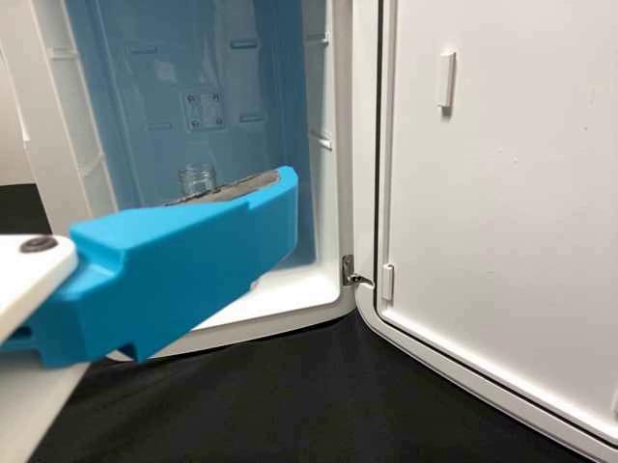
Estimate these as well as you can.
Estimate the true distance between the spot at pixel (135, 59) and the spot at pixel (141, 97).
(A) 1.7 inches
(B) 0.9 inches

A

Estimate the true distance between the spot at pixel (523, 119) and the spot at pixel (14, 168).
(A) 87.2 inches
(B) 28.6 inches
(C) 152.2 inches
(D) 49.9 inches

D

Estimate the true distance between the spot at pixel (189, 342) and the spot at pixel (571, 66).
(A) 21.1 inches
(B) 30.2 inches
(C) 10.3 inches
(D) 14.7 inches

D

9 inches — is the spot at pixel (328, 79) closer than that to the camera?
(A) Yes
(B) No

B

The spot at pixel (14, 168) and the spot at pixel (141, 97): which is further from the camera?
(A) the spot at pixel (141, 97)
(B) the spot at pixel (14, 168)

B

